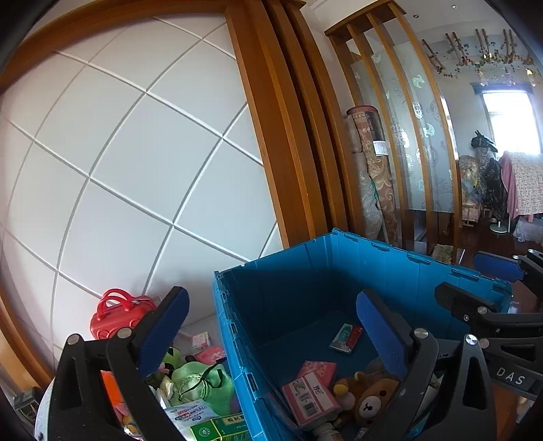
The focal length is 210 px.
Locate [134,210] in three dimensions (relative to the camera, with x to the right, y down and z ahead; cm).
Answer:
(-52.5, -7.6, 68.1)

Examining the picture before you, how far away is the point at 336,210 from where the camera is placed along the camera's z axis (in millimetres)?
980

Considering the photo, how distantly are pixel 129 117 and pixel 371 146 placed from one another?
1.27 meters

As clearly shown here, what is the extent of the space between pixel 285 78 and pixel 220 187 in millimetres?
582

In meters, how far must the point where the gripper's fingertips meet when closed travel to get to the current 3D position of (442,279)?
0.37

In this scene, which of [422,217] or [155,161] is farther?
[422,217]

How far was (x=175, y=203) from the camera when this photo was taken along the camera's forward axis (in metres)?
0.76

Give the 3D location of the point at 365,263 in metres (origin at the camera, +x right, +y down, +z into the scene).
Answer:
(0.257, 0.091, 0.521)

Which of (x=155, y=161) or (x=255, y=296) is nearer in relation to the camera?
(x=255, y=296)

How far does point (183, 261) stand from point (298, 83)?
97.0cm

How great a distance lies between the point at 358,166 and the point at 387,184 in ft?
0.78

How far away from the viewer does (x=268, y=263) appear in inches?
23.70

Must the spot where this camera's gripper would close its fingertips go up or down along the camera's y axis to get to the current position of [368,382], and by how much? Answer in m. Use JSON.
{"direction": "down", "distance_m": 0.288}

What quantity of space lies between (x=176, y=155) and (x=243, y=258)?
1.751 ft

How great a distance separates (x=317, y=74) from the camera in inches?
33.53

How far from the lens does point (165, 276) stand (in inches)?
30.10

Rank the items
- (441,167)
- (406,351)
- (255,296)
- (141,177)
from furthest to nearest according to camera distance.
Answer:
(441,167) → (141,177) → (255,296) → (406,351)

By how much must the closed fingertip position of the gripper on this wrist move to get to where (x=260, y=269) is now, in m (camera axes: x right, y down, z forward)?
(-0.030, 0.080, 0.465)

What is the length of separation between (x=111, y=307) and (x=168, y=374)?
1.147ft

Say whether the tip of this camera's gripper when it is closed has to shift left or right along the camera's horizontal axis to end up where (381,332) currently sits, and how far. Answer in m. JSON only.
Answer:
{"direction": "right", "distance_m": 0.052}

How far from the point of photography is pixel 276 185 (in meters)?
0.85

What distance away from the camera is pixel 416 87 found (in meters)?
0.84

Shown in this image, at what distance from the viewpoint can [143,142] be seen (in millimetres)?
662

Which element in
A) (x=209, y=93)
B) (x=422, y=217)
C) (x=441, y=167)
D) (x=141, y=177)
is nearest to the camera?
(x=141, y=177)

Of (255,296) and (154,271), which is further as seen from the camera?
(154,271)

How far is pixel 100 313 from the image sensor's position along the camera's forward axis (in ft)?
1.68

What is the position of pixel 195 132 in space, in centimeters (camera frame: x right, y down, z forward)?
(-31.4, -40.6, 76.1)
